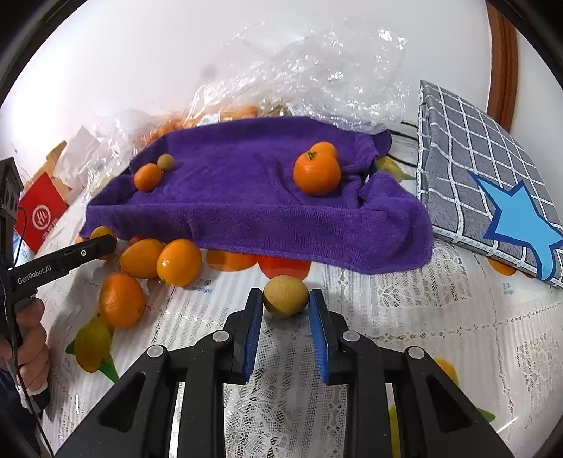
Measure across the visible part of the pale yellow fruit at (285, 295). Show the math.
Actual size ≈ 2.3 cm
Edges: (285, 275), (285, 317)
Apparent size = 317 - 275 = 42 px
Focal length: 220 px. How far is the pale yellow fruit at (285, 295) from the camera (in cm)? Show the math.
Depth = focal length · actual size / apparent size = 220 · 2.3 / 42 = 12.0 cm
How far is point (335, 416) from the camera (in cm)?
8.2
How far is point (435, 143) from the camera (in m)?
0.185
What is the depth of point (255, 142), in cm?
28.9
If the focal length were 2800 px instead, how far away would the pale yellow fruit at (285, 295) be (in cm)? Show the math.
Depth = focal length · actual size / apparent size = 2800 · 2.3 / 42 = 153.3 cm
